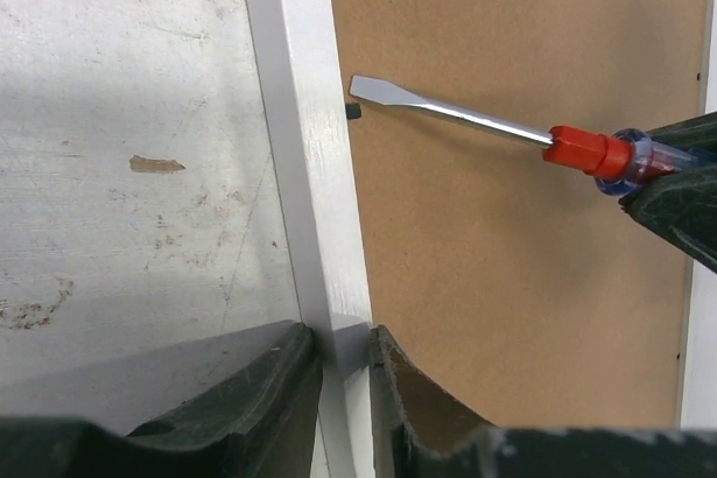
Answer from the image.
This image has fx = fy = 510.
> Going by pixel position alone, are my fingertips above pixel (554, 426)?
Yes
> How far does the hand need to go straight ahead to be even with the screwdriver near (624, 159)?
0.047 metres
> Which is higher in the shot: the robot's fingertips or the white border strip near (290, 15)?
The white border strip near (290, 15)
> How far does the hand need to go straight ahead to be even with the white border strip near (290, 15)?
0.045 metres
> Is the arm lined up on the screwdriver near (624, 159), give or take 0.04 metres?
No
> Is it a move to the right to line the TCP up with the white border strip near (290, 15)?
No
